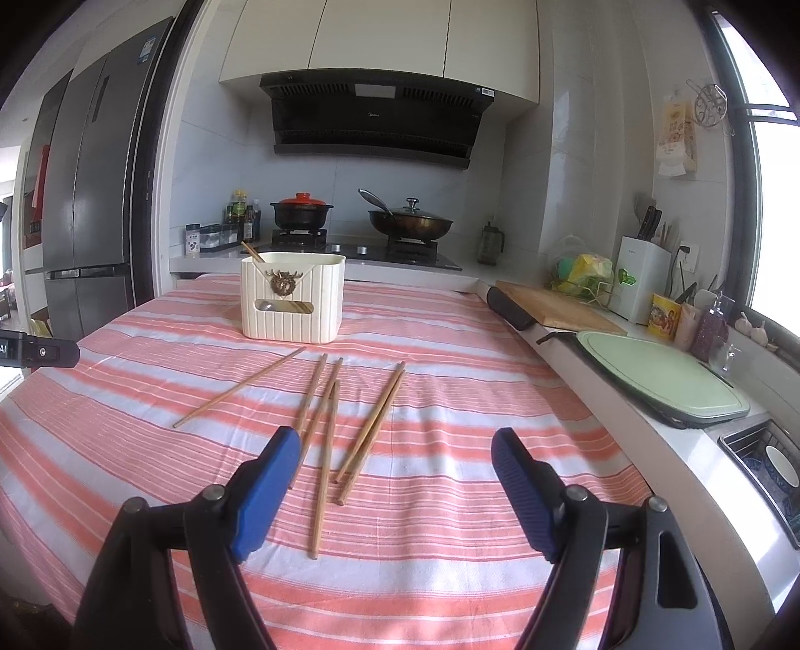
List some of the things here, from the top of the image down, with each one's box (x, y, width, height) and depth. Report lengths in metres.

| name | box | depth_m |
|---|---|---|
| black range hood | [260, 69, 234, 100] | 1.002 |
| black wok | [358, 190, 95, 52] | 0.993 |
| black pot | [270, 194, 63, 38] | 1.017 |
| glass kettle | [477, 222, 28, 44] | 1.271 |
| white knife block | [608, 237, 63, 87] | 0.630 |
| white utensil holder | [241, 252, 105, 92] | 0.440 |
| wooden cutting board | [496, 281, 131, 55] | 0.556 |
| wooden chopstick | [310, 381, 30, 179] | 0.213 |

